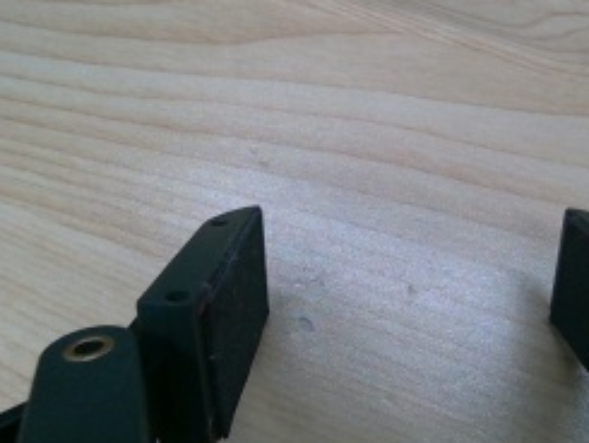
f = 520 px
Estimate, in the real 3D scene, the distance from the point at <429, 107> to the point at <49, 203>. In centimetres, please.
9.3 cm
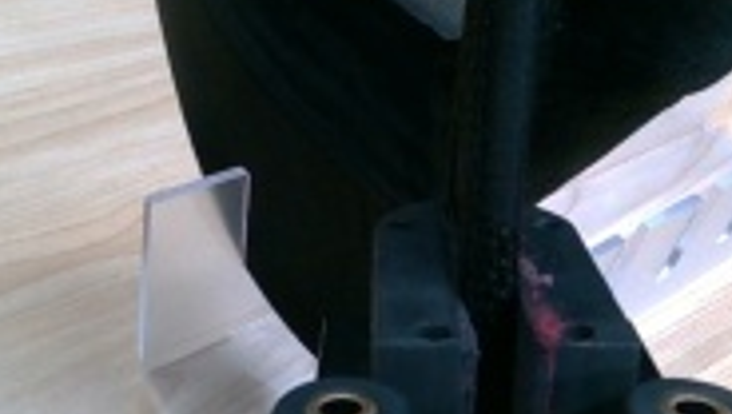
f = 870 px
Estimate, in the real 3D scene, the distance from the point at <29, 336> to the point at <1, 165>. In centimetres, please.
7.4 cm
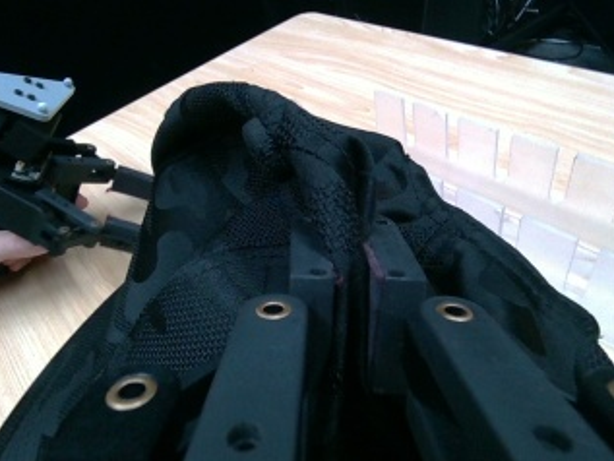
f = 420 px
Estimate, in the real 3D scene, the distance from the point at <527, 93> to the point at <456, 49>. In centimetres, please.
12.6 cm
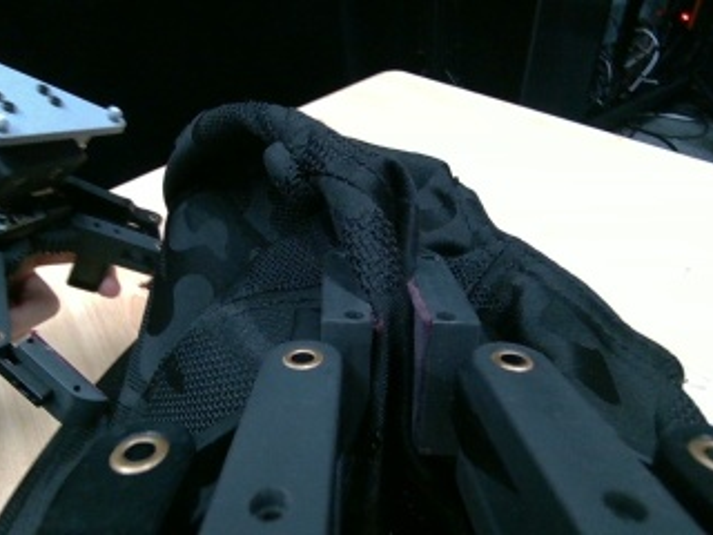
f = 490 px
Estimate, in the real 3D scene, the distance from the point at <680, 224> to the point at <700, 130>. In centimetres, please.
160.6 cm
